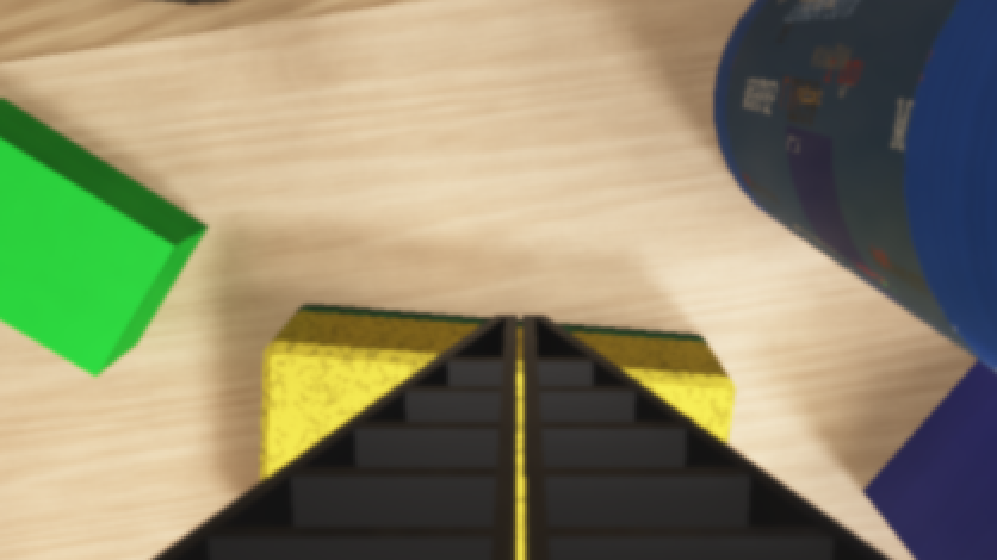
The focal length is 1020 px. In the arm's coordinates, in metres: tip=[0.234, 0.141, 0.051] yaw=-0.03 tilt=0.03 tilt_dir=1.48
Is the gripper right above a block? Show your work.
Block: at (39, 232)
Going straight down, the gripper lands at: (519, 260)
Offset right in the image ≈ -0.095 m
Offset up in the image ≈ 0.011 m
Image right, in the arm's axes = (cos(yaw), sin(yaw)) = (cos(-0.03), sin(-0.03)) = (1.000, -0.030)
Image up, in the arm's axes = (-sin(yaw), cos(yaw)) = (0.030, 1.000)
Move = offset right · image right + offset up · image up = -0.095 · (1.000, -0.030) + 0.011 · (0.030, 1.000) = (-0.095, 0.014) m
Target = tip + move = (0.234, 0.141) + (-0.095, 0.014) = (0.139, 0.155) m
Distance to move = √((-0.095)² + 0.014²) = 0.096 m
Lined up (within 0.02 m)? 0.096 ≥ 0.02, so no
